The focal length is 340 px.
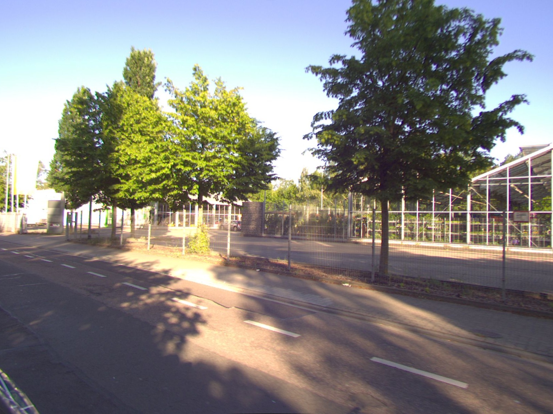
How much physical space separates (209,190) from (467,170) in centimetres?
1025

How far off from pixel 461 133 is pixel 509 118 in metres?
1.31

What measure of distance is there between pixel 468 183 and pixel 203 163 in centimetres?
820

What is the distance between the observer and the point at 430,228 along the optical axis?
848 inches

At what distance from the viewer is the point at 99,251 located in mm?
12600

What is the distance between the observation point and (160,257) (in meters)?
11.0

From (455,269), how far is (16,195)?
4067 centimetres

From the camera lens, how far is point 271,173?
13648 mm

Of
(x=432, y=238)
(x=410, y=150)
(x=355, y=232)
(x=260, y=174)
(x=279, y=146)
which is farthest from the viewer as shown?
(x=355, y=232)

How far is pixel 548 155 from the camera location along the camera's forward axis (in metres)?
21.3

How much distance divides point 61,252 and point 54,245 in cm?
420

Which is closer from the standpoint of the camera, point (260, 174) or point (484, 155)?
point (484, 155)

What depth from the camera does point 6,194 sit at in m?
34.5

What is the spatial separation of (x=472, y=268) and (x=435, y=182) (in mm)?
4974

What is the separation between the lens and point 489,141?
320 inches

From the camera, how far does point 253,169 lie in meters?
13.1

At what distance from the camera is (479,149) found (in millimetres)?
8715

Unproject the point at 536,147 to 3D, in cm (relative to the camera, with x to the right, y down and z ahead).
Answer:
(1435, -319, 1922)

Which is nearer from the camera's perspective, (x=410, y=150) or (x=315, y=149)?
(x=410, y=150)

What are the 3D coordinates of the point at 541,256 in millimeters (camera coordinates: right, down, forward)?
(11974, 2168, 15720)

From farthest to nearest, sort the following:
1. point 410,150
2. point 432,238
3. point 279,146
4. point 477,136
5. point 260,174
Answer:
point 432,238
point 279,146
point 260,174
point 477,136
point 410,150

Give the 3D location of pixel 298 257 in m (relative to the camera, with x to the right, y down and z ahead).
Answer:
(0.81, 1.81, 12.69)
